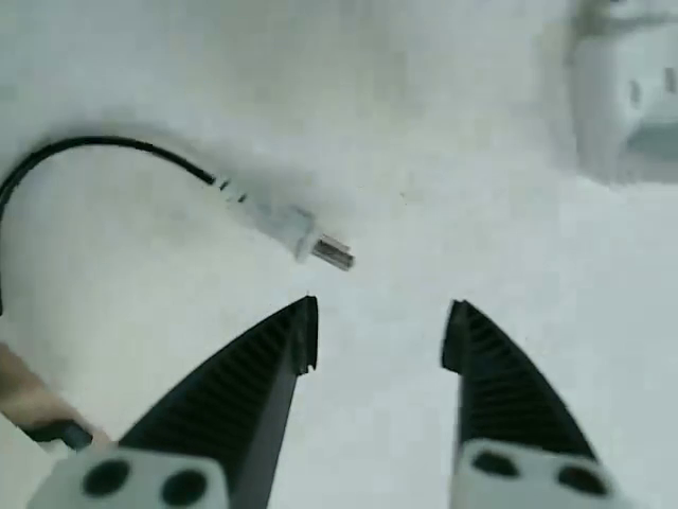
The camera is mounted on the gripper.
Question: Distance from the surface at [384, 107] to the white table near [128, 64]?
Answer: My estimate is 8.9 centimeters.

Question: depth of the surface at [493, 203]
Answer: Its depth is about 19.7 centimeters.

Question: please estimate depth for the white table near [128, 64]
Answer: It's roughly 16.2 centimeters from the lens.

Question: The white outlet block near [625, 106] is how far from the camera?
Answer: 18.1 centimeters, roughly.

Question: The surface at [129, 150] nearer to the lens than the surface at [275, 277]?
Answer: yes

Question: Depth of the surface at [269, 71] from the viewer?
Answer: 16.9 centimeters, roughly.

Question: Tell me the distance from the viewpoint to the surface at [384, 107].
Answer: Estimated at 17.8 centimeters.

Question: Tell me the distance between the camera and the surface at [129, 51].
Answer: The depth is 16.0 centimeters.

